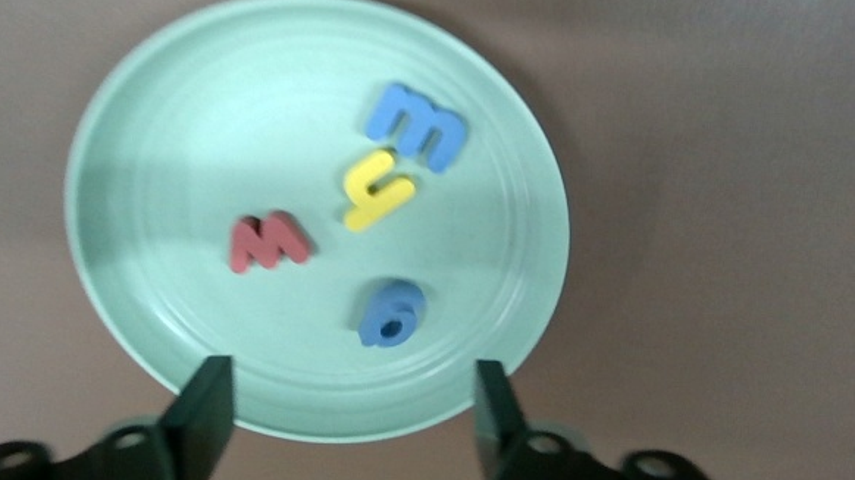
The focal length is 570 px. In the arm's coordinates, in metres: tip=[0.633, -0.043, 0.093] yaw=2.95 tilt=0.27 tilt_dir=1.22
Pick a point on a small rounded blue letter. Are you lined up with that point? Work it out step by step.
Small rounded blue letter: at (391, 311)
Going straight down, the gripper lands at: (374, 253)
Error right in the image ≈ 0.007 m
Error up in the image ≈ -0.026 m
Image right, in the arm's axes = (cos(yaw), sin(yaw)) = (cos(2.95), sin(2.95)) = (-0.982, 0.190)
Image up, in the arm's axes = (-sin(yaw), cos(yaw)) = (-0.190, -0.982)
Move = error right * image right + error up * image up = 0.007 * (-0.982, 0.190) + (-0.026) * (-0.190, -0.982) = (-0.002, 0.027) m
New position = tip + move = (0.633, -0.043) + (-0.002, 0.027) = (0.631, -0.016) m
Distance to move = sqrt((-0.002)^2 + 0.027^2) = 0.027 m
Lined up (within 0.02 m)? 0.027 >= 0.02, so no
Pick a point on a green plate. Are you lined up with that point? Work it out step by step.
Green plate: at (137, 121)
Going straight down, the gripper lands at: (374, 253)
Error right in the image ≈ -0.093 m
Error up in the image ≈ 0.063 m
Image right, in the arm's axes = (cos(yaw), sin(yaw)) = (cos(2.95), sin(2.95)) = (-0.982, 0.190)
Image up, in the arm's axes = (-sin(yaw), cos(yaw)) = (-0.190, -0.982)
Move = error right * image right + error up * image up = -0.093 * (-0.982, 0.190) + 0.063 * (-0.190, -0.982) = (0.079, -0.080) m
New position = tip + move = (0.633, -0.043) + (0.079, -0.080) = (0.712, -0.123) m
Distance to move = sqrt(0.079^2 + (-0.080)^2) = 0.112 m
Lined up (within 0.02 m)? 0.112 >= 0.02, so no
